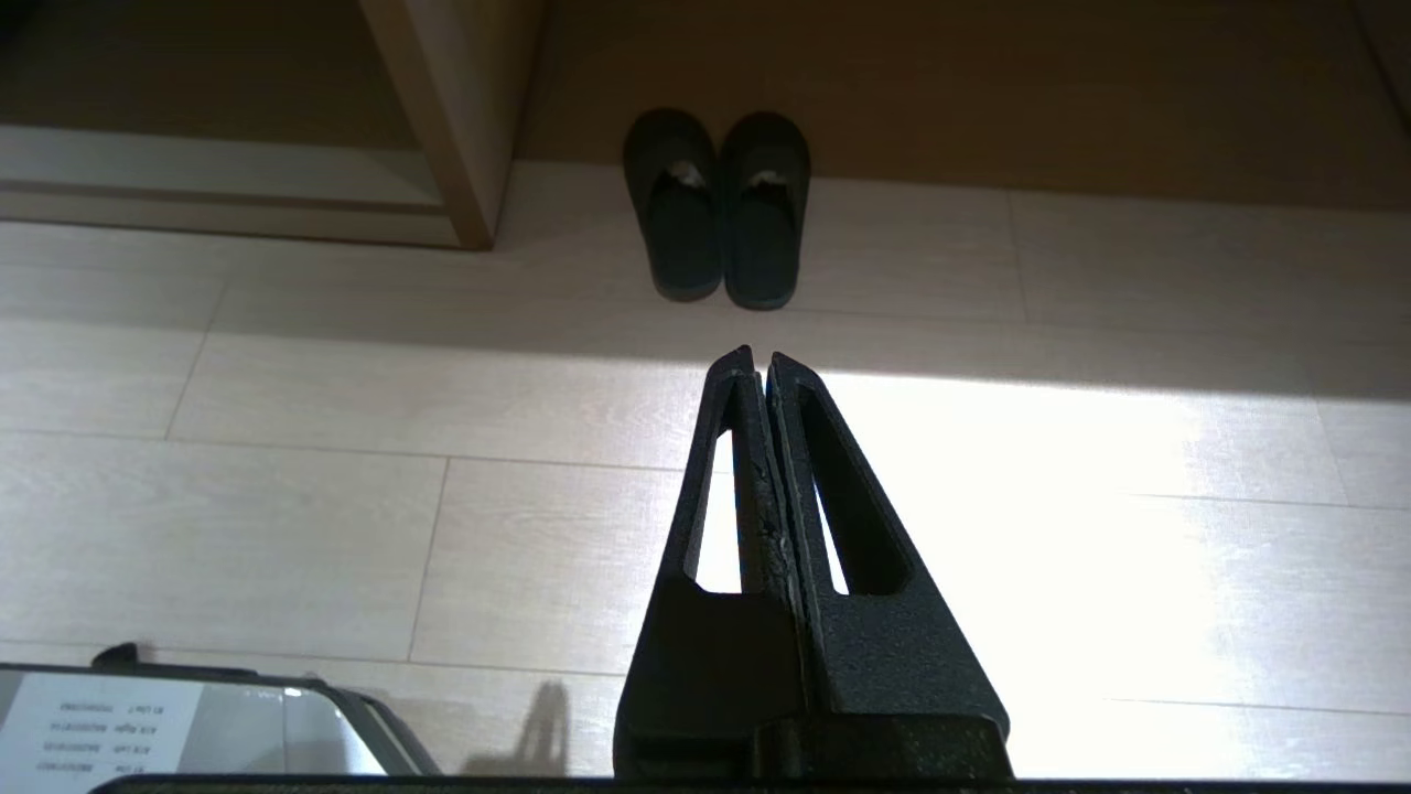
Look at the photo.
**To pick up the black shoe near (x=668, y=152), how wide is it across?
Options: 14cm | 9cm**
9cm

**For the white tag near (x=95, y=729) and the black shoe near (x=668, y=152), which is farther from the camera?
Options: the white tag | the black shoe**
the black shoe

